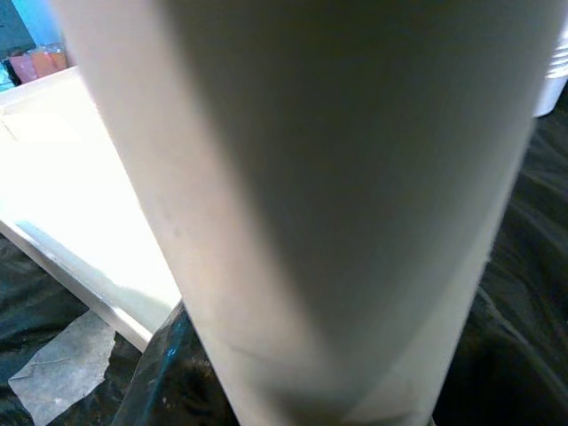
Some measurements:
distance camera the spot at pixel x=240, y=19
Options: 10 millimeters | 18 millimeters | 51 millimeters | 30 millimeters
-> 30 millimeters
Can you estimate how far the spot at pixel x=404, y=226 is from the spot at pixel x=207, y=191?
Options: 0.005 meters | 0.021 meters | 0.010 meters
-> 0.021 meters
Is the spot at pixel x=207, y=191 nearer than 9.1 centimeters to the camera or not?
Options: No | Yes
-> Yes
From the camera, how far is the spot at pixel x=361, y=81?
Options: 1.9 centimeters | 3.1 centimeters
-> 3.1 centimeters
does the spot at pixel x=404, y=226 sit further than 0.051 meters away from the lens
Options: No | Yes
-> No
